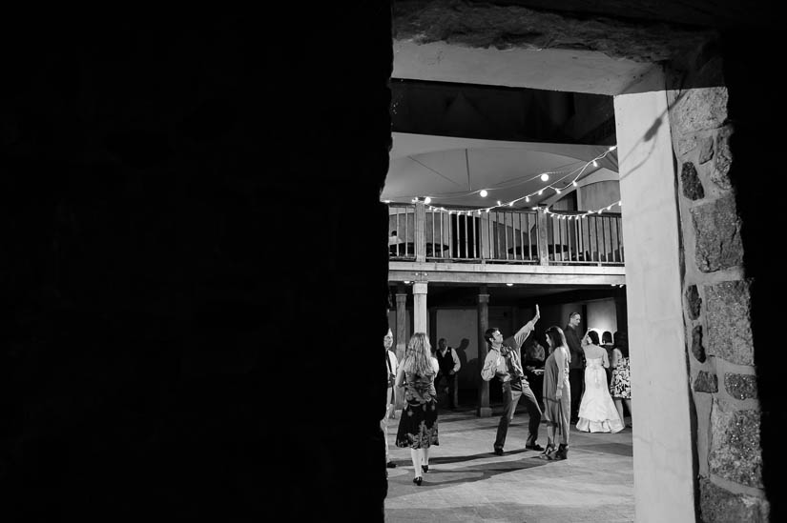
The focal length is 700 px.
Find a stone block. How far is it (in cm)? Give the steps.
Position in the image: (735, 445)
Edges: (725, 404), (744, 484)
Span in the image = sqrt((744 - 725)**2 + (484 - 404)**2) = 82 px
True span ~ 41.0 cm
Distance from the camera = focal length * true span / span in the image = 700 * 41.0 / 82 = 350.0 cm
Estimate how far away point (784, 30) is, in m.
3.61
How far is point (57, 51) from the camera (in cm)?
318.4
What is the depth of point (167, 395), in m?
3.14
